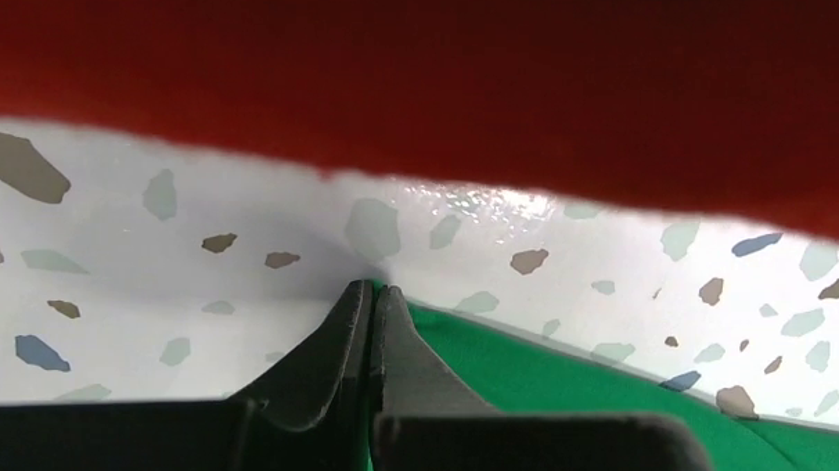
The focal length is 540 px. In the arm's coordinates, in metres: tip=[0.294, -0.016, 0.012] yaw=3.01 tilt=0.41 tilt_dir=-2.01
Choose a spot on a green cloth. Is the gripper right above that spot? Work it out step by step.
Green cloth: at (776, 467)
Where the gripper would land: (373, 286)
Offset right in the image: about 0.158 m
Offset up in the image: about -0.099 m
Image right, in the arm's axes = (cos(yaw), sin(yaw)) = (cos(3.01), sin(3.01)) = (-0.991, 0.131)
Image up, in the arm's axes = (-sin(yaw), cos(yaw)) = (-0.131, -0.991)
Move = offset right * image right + offset up * image up = 0.158 * (-0.991, 0.131) + (-0.099) * (-0.131, -0.991) = (-0.144, 0.119) m
Target = tip + move = (0.294, -0.016) + (-0.144, 0.119) = (0.150, 0.103) m
Length of the move = sqrt((-0.144)^2 + 0.119^2) = 0.187 m
Lined up (within 0.02 m)? 0.187 >= 0.02, so no
